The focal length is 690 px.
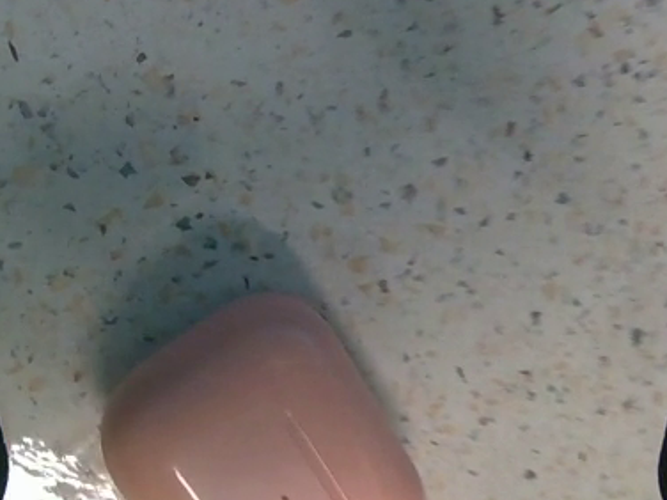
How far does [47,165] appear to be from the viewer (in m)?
0.119

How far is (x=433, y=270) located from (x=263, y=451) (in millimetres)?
51

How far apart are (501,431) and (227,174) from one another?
82 millimetres

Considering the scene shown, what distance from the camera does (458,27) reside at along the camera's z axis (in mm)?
137

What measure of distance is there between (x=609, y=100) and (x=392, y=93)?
0.051m

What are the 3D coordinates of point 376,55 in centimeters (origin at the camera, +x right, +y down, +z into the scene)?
(0.9, -3.8, 13.3)

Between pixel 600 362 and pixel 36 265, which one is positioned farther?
pixel 600 362

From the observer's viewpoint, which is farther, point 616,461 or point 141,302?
point 616,461

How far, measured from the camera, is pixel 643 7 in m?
0.149

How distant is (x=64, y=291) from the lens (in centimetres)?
12.3

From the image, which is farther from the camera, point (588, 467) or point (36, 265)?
point (588, 467)

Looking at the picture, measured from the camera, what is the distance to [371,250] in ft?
0.456

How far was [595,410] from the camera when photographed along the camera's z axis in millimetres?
161

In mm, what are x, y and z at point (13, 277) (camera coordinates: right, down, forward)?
(-56, 5, 120)

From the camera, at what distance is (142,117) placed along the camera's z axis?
122mm

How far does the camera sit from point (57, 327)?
0.406ft

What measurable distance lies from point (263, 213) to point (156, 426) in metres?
0.042

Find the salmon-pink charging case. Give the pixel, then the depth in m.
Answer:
(261, 461), 0.118 m
